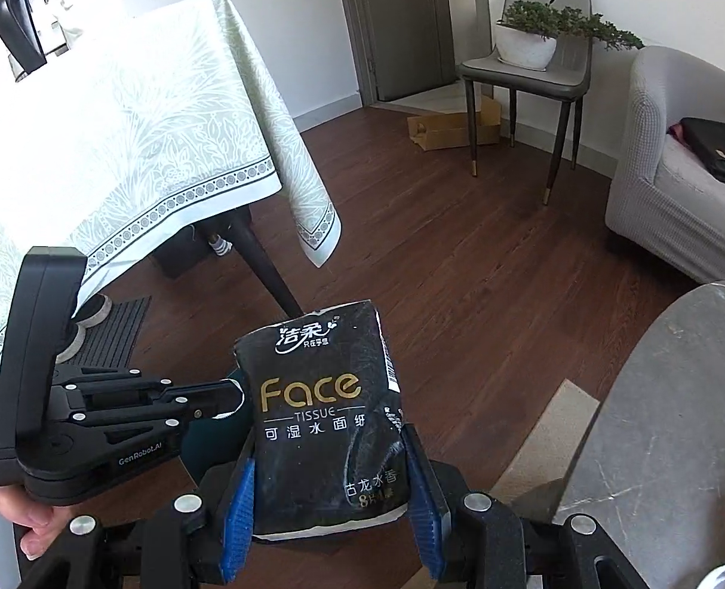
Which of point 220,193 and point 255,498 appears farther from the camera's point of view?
point 220,193

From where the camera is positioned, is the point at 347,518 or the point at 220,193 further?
the point at 220,193

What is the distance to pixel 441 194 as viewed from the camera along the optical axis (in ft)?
4.015

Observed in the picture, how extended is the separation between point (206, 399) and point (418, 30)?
2565mm

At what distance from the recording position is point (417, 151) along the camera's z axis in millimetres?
1501

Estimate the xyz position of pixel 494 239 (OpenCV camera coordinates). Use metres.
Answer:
(0.388, -0.166, 1.023)

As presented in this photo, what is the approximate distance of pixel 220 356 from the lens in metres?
0.843

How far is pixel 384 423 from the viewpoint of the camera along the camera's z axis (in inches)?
4.03

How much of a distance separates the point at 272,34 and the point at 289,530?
2.011 meters

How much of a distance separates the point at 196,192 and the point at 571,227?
3.553 feet

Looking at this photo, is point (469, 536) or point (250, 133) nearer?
point (469, 536)

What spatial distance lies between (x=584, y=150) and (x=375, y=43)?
52.48 inches

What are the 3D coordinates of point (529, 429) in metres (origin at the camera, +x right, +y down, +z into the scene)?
(0.329, 0.251, 0.624)

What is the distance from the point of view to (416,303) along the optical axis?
2.908ft

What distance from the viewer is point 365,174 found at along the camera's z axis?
1387 millimetres

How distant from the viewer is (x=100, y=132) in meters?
0.297

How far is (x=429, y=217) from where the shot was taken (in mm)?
1132

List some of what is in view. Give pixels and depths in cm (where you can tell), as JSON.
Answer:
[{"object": "black tissue pack", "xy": [324, 419], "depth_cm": 9.9}, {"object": "desk", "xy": [691, 401]}]
